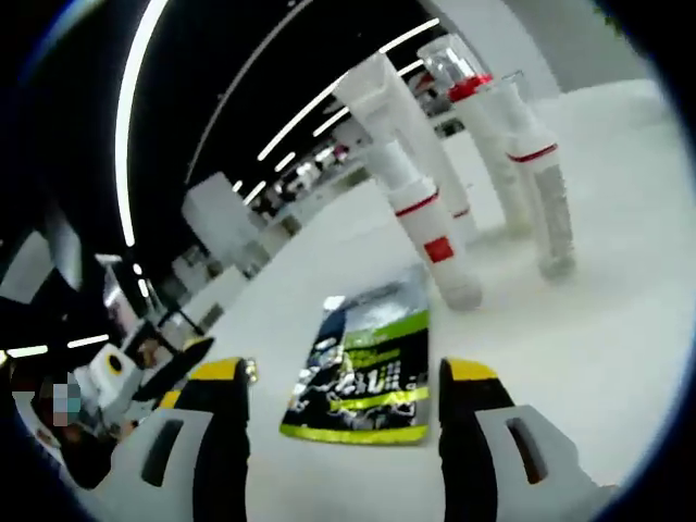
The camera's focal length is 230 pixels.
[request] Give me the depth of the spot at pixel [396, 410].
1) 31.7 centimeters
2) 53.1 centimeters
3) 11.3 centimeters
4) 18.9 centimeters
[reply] 3
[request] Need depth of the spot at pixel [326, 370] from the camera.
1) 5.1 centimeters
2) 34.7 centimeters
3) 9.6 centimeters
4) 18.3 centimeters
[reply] 4
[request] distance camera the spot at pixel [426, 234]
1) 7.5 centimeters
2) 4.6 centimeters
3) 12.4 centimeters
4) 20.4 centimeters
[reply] 3
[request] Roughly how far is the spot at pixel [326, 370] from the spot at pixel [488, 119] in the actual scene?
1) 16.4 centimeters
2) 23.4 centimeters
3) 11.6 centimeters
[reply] 2
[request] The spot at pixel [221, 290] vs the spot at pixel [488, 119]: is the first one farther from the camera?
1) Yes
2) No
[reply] 1
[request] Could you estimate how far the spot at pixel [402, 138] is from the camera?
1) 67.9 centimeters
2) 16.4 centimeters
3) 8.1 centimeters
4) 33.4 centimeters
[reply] 2
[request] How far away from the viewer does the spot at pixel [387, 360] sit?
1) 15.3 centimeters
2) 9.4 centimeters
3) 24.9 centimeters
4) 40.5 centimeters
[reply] 1
